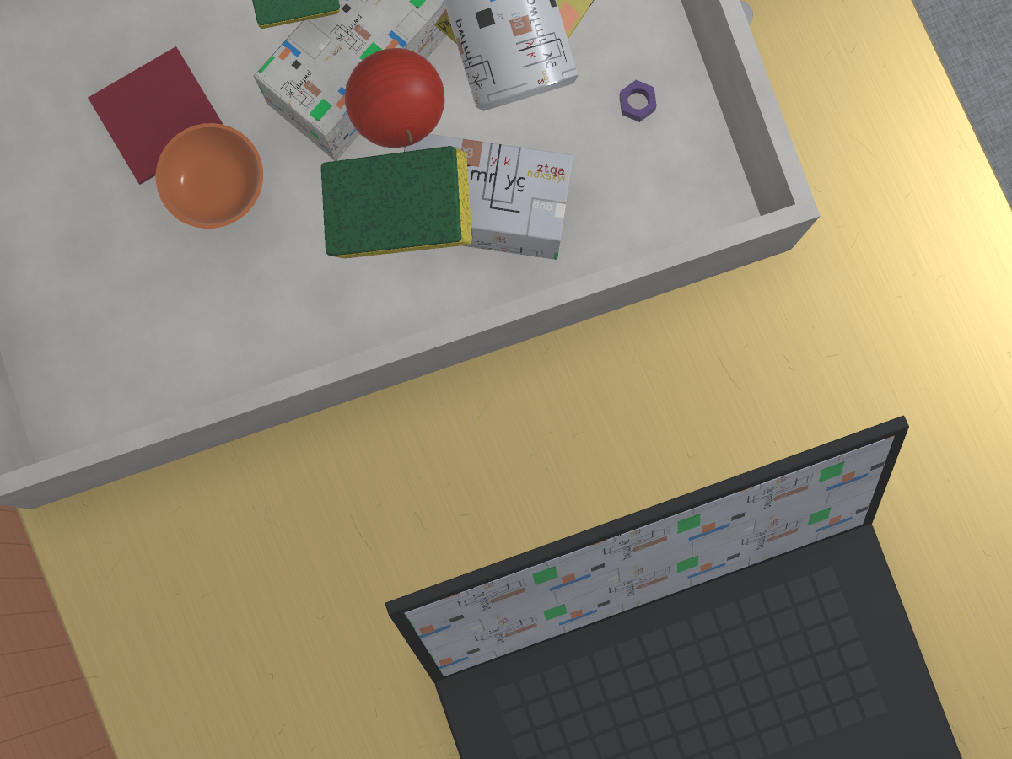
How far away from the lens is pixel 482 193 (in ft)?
3.909

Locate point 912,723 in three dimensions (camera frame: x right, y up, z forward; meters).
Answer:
(0.294, -0.249, 1.211)

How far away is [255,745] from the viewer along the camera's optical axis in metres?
1.221

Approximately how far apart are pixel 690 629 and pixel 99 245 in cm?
52.6

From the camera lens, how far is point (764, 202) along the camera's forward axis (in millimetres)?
1236

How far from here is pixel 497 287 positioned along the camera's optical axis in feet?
4.125

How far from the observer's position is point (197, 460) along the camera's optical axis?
4.086ft

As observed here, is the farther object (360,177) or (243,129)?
(243,129)

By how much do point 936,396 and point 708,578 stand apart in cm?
22.3

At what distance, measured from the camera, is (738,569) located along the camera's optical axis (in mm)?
1218

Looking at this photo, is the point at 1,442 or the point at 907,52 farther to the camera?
the point at 907,52

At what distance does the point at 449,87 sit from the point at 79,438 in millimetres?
383

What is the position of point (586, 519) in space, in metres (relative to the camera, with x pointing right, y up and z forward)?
(0.060, -0.104, 1.240)

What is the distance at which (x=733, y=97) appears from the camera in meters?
1.220

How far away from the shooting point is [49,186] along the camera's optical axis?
1267mm

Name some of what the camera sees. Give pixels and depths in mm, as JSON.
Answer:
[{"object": "laptop", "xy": [695, 628], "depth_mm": 1218}, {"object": "sponge", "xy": [396, 202], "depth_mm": 1161}]

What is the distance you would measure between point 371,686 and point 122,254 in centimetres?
37.4
